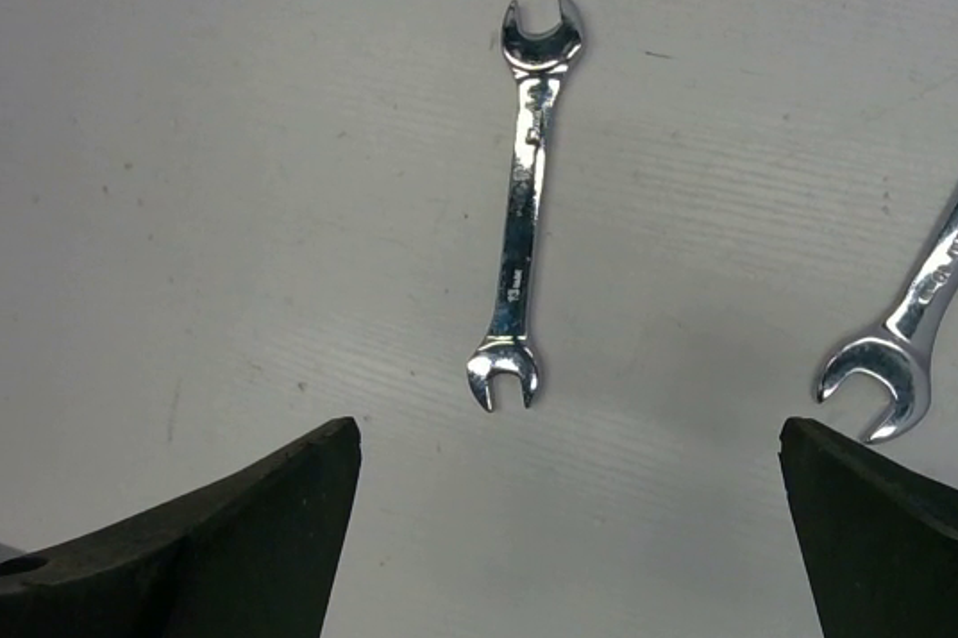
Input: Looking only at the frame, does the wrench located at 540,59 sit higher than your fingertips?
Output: Yep.
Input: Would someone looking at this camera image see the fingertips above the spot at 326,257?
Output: Nope.
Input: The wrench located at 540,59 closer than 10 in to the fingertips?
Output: Yep.
